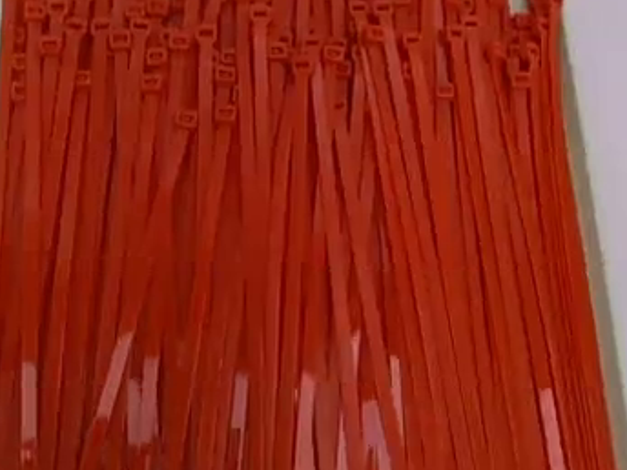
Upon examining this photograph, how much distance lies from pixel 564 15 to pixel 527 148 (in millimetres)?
89

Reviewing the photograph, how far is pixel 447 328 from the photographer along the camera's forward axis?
0.290 m

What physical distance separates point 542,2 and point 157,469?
0.905 feet

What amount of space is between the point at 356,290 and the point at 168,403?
0.085m

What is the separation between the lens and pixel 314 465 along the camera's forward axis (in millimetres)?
267

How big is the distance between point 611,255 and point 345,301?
129 mm

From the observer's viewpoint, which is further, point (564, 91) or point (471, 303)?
point (564, 91)

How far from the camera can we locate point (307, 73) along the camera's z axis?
12.09 inches

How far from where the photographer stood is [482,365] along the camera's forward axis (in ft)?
0.939

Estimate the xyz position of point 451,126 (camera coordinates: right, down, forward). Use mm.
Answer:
(61, -48, 318)

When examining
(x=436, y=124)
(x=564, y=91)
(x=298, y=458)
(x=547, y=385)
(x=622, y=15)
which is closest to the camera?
(x=298, y=458)

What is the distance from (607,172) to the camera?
13.21 inches

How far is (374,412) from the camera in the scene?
0.277m

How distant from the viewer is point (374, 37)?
31.8cm

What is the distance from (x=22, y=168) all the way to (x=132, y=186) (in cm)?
4.5

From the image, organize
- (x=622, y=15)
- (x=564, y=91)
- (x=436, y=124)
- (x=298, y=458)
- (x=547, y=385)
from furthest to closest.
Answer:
(x=622, y=15) > (x=564, y=91) > (x=436, y=124) > (x=547, y=385) > (x=298, y=458)

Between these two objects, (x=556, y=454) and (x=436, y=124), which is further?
(x=436, y=124)

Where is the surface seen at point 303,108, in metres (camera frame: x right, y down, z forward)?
(-0.004, -0.054, 0.304)

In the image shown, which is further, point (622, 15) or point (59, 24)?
point (622, 15)

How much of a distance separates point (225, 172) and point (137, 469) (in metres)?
0.120

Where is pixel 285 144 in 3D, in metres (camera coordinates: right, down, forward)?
(-0.012, -0.038, 0.299)

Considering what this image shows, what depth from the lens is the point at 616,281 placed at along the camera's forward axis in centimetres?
31.9

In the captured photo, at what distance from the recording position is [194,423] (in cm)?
26.7
